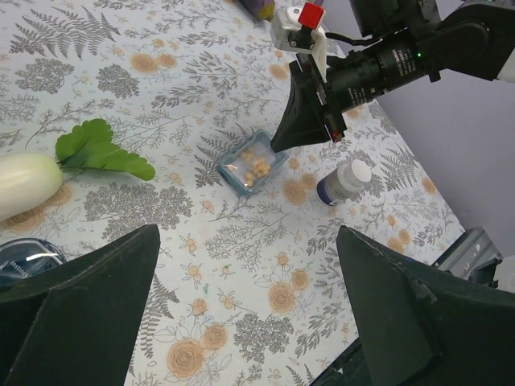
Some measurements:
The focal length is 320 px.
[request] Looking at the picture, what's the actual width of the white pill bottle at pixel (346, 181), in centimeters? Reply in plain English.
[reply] For the white pill bottle at pixel (346, 181), the width is 4.9 centimeters.
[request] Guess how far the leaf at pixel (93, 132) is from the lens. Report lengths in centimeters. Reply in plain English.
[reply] The leaf at pixel (93, 132) is at a depth of 40.5 centimeters.
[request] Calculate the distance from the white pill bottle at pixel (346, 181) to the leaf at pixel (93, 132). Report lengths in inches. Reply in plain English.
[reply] As the crow flies, the white pill bottle at pixel (346, 181) to the leaf at pixel (93, 132) is 14.2 inches.
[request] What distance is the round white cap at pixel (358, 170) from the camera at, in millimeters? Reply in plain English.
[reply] Seen from the camera, the round white cap at pixel (358, 170) lies at a depth of 472 millimeters.
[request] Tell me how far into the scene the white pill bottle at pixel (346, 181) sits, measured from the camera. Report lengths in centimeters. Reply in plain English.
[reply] From where the picture was taken, the white pill bottle at pixel (346, 181) is about 48.0 centimeters away.
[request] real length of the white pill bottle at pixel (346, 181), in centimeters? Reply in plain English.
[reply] In real life, the white pill bottle at pixel (346, 181) is about 9.2 centimeters long.
